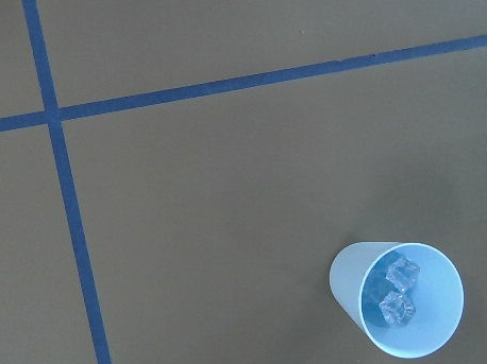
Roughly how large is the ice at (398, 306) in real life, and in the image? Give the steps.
True size ≈ 2.5 cm
Edge pixels: (385, 320), (408, 297)
Apparent size = √((408 − 385)² + (320 − 297)²) = 33 px
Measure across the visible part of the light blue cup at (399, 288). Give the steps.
True size ≈ 8.9 cm
Edge pixels: (359, 243), (446, 340)
Apparent size = √((446 − 359)² + (340 − 243)²) = 130 px
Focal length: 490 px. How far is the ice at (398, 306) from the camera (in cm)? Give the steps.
Distance from the camera = focal length × true size / apparent size = 490 × 2.5 / 33 = 37.1 cm
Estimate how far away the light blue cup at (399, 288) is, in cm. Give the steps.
Distance from the camera = focal length × true size / apparent size = 490 × 8.9 / 130 = 33.5 cm
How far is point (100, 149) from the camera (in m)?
0.377
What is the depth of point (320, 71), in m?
0.410
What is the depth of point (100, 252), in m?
0.375
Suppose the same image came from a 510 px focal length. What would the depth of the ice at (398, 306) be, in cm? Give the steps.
Distance from the camera = focal length × true size / apparent size = 510 × 2.5 / 33 = 38.6 cm
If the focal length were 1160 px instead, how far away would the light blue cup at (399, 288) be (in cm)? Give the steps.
Distance from the camera = focal length × true size / apparent size = 1160 × 8.9 / 130 = 79.4 cm
